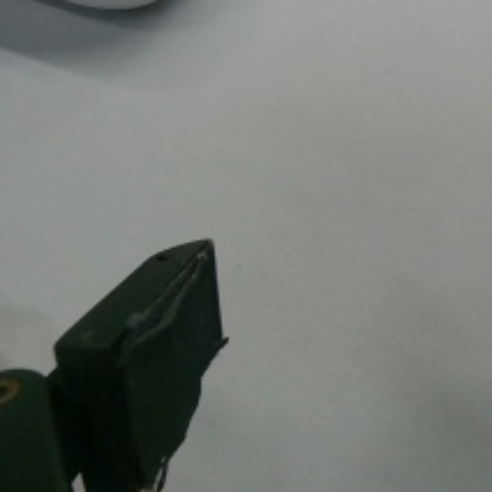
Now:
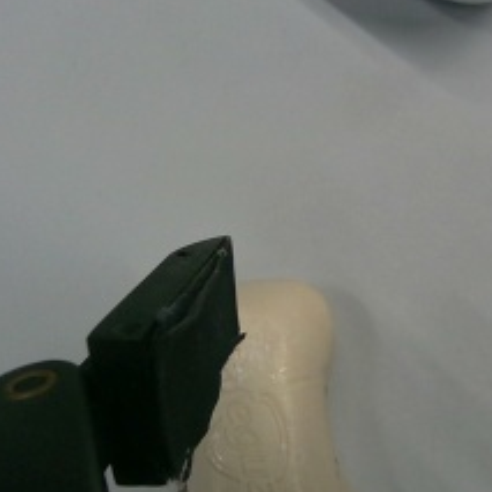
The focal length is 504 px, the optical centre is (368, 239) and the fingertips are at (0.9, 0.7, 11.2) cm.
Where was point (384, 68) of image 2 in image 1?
[52, 84]
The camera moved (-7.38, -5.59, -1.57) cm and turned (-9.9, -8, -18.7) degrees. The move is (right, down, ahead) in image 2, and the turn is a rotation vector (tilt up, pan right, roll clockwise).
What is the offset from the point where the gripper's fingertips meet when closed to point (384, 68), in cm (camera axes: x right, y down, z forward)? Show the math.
Match in image 1: (52, 84)
Lens distortion: small
Corrected for the turn = (52, 84) rotated by (9.9, 8, 18.7) degrees = (199, -88)
Shift in x = 199 - 384 = -185 px
Pixels from centre = 199 - 368 = -169 px
Depth = (focal length · move right - pixels from centre · move ahead) / shift = (504 · (-7.38) - (-169) · (-1.57)) / (-185) = (-3719.52 - 265.33) / (-185) = -3984.85 / (-185) = 21.5 cm
Right of the camera = (x - centre x) · depth / focal length = (384 - 368) · 21.5 / 504 = 0.7 cm
Down from the camera = (y - centre y) · depth / focal length = (68 - 239) · 21.5 / 504 = -7.3 cm
From the fingertips = (right, down, depth) - fingertips = (0.7, -7.3, 21.5) - (0.9, 0.7, 11.2) = (-0.2, -8.0, 10.3) cm
Would the fingertips close on that exact spot? no
